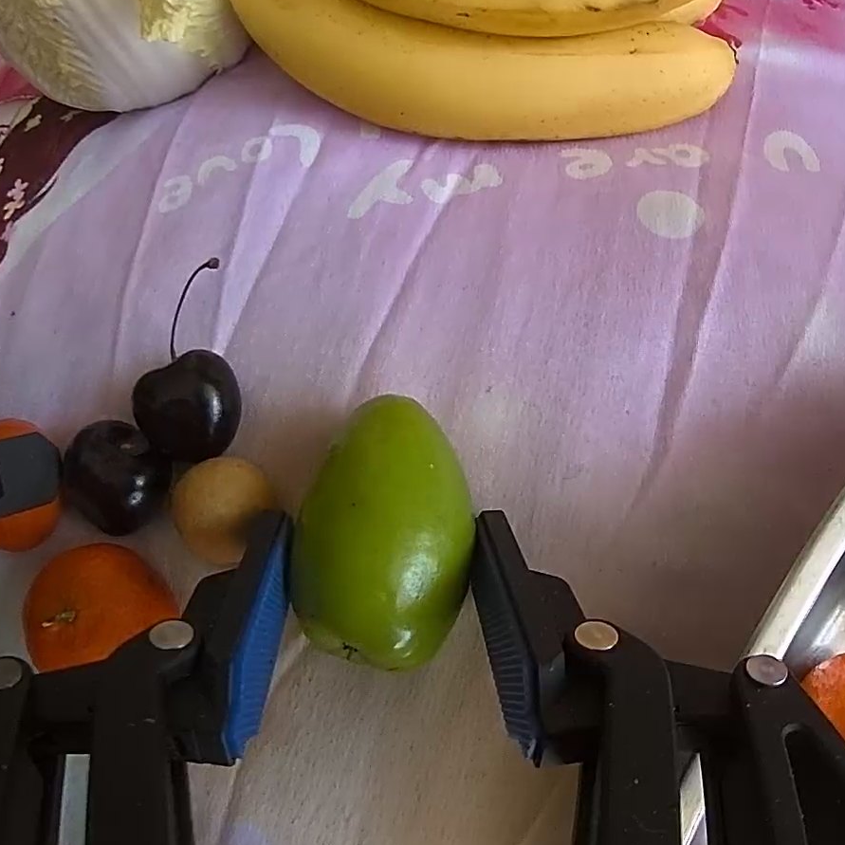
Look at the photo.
<question>Counting pixel columns from the left edge, does the tangerine at (99, 596) sit in a higher-numbered column than the green fruit at (383, 540)?
1) yes
2) no</question>
<answer>2)</answer>
<question>If this photo were mirrored horizontally, which would appear on the left, the tangerine at (99, 596) or the green fruit at (383, 540)?
1) the tangerine
2) the green fruit</question>
<answer>2)</answer>
